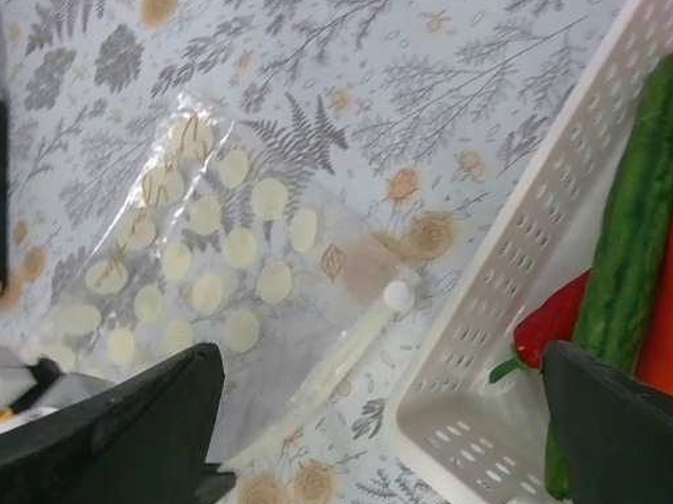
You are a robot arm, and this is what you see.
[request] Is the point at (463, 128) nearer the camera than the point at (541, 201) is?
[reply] no
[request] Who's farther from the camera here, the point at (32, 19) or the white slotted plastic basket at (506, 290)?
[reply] the point at (32, 19)
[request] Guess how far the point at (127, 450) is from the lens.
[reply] about 0.097 meters
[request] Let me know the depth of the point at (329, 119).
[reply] about 0.400 meters
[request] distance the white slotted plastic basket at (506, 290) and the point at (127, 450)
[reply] about 0.221 meters
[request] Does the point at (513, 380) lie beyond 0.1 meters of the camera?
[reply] yes
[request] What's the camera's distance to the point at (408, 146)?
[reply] about 0.366 meters
